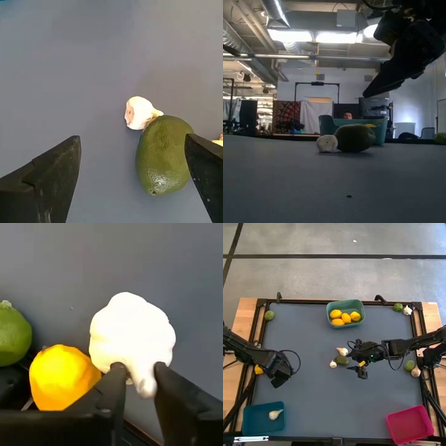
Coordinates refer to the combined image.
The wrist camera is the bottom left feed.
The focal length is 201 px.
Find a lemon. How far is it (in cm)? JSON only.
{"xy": [62, 375], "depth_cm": 13.7}
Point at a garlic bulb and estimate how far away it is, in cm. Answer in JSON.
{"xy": [130, 337], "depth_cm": 12.1}
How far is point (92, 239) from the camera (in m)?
0.130
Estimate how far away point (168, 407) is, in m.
0.063
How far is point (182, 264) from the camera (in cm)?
12.6
